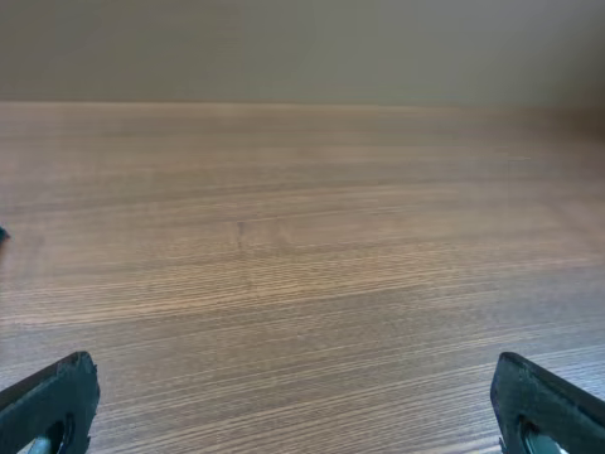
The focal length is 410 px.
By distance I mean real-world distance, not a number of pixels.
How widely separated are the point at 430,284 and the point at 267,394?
17.3 cm

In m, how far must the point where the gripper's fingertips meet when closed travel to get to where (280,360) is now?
0.19

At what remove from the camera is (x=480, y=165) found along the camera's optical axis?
1.778ft

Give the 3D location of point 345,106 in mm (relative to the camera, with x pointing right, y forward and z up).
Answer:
(68, 641, 188)

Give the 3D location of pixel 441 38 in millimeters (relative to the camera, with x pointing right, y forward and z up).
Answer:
(212, 621, 287)

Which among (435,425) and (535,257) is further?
(535,257)

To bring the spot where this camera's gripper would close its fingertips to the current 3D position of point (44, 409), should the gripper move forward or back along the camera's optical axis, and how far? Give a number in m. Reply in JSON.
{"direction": "back", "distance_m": 0.020}

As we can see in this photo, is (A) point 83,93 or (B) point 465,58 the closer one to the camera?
(A) point 83,93

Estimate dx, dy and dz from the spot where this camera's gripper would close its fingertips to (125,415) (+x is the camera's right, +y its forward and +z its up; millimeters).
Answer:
(-100, 138, -75)

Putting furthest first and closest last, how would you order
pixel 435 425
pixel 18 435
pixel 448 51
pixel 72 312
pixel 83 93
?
1. pixel 448 51
2. pixel 83 93
3. pixel 72 312
4. pixel 435 425
5. pixel 18 435

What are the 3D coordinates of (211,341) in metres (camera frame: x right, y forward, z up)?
(-0.063, 0.280, -0.078)

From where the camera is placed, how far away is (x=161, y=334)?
0.28 metres

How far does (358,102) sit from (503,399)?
61.5 centimetres

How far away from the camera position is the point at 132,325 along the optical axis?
0.28 m

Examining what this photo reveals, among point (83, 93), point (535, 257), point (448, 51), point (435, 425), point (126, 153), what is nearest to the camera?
point (435, 425)

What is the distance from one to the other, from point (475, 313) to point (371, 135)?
313 mm

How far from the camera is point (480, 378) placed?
284mm

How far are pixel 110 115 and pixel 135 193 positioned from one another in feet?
0.60

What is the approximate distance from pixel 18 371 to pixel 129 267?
102mm

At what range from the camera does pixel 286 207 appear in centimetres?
41.2

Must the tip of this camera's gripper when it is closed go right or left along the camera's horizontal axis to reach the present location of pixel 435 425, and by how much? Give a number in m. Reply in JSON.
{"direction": "right", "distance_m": 0.085}

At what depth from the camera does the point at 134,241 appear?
346 mm

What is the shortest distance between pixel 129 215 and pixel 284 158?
19.4 cm

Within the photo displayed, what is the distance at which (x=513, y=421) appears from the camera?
0.287 ft

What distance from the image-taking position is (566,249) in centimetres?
42.1

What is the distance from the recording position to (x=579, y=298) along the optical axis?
14.34 inches

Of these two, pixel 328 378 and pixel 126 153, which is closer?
pixel 328 378
